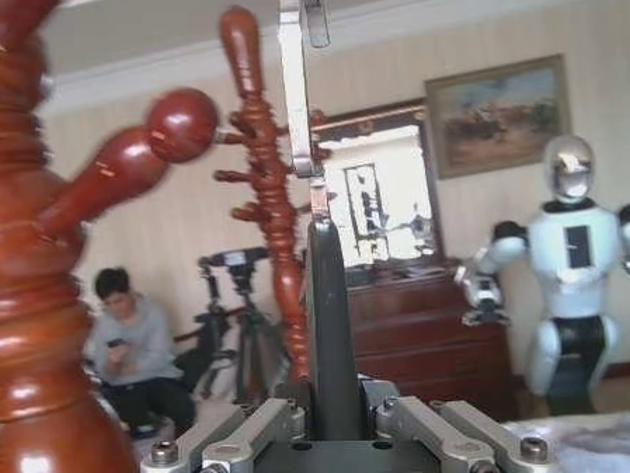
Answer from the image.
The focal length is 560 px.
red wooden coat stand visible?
yep

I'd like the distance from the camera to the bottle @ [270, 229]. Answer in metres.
I'd need a view that shows the bottle, and this one doesn't.

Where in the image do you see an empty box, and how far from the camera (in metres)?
I can't see the empty box here.

